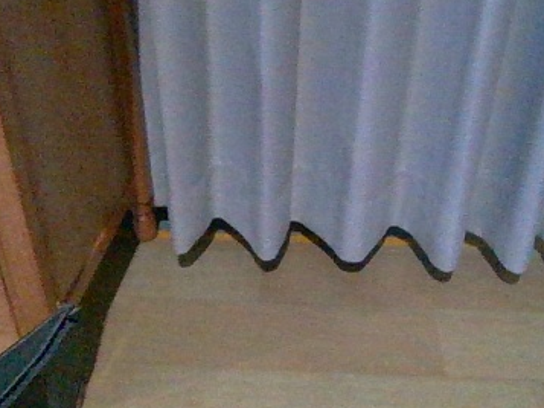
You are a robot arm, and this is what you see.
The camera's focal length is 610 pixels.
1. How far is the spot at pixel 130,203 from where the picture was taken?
92.3 centimetres
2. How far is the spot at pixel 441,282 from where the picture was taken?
93.7 centimetres
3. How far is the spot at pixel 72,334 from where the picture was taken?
9.5 centimetres
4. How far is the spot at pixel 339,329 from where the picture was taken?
85.3 centimetres
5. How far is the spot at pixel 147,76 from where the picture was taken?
87.2 centimetres
